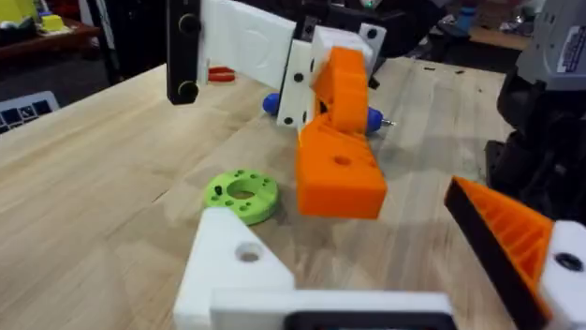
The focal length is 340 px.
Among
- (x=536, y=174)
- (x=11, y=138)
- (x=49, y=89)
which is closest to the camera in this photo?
(x=536, y=174)

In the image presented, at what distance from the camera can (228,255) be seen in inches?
5.10

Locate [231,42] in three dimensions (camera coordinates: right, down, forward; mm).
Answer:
(-56, -112, 313)

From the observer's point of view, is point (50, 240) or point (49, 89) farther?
point (49, 89)

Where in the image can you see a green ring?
(241, 195)

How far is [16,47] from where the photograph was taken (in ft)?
4.018

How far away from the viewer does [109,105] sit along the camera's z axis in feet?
2.039

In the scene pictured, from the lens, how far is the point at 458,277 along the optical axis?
1.130 ft

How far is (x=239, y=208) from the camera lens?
1.257 ft

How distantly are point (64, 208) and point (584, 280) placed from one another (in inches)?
18.39

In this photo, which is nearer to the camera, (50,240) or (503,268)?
(503,268)

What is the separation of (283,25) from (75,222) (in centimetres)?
31.4

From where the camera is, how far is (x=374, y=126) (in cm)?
54.7

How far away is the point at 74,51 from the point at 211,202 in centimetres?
407.1

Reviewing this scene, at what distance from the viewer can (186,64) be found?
1.111 feet

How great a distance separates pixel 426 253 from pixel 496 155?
244 mm

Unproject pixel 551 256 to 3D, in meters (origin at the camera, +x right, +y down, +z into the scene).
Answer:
(0.106, 0.037, 0.139)

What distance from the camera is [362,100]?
0.190m
